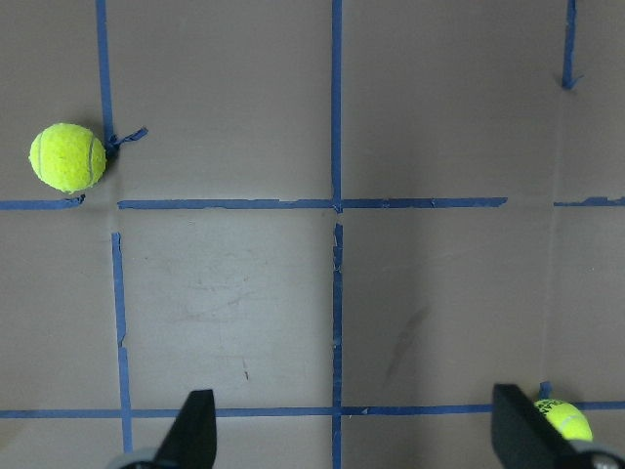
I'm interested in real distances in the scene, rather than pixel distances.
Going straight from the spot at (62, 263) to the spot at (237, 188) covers 8.2 inches.
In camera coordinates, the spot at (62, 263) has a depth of 19.3 inches.
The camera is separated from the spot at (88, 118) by 18.5 inches.
